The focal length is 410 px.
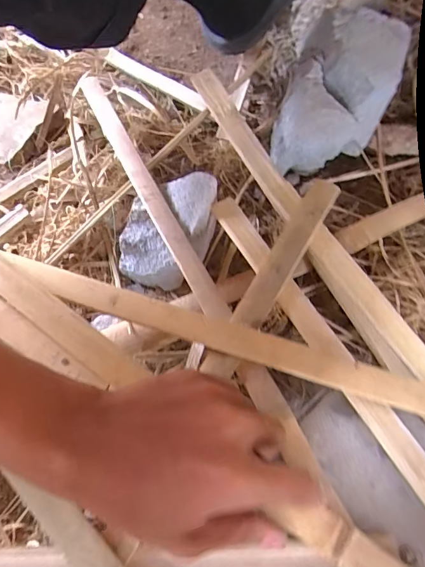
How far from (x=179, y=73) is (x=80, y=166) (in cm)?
21.9

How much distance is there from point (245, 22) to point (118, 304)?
0.339 metres

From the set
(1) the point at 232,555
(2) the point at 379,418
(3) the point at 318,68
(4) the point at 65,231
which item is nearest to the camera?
(1) the point at 232,555

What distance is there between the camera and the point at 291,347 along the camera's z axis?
0.975 ft

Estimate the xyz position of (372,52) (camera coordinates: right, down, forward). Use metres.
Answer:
(0.172, -0.248, 0.444)

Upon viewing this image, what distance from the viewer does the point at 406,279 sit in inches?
15.99

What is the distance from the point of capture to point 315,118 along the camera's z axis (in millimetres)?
426

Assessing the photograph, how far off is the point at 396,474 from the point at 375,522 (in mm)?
36

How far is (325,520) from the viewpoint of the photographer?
24.8 cm

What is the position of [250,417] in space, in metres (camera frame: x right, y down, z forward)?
(0.021, 0.074, 0.226)

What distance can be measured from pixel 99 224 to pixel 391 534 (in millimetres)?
355

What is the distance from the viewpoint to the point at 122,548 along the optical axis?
0.249 metres

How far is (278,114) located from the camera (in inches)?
18.62

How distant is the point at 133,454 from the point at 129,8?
14.91 inches

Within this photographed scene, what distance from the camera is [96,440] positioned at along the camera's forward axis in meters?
0.210

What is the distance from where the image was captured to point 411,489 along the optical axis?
0.280 metres

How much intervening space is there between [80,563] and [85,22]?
40.8cm

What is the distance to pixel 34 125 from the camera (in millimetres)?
444

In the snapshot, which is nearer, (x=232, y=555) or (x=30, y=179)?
(x=232, y=555)

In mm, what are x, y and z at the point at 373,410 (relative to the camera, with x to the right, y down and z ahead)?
(113, 90, 290)

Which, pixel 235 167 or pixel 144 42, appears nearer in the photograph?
pixel 235 167

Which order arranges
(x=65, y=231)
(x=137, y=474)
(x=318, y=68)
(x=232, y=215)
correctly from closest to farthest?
(x=137, y=474), (x=232, y=215), (x=65, y=231), (x=318, y=68)
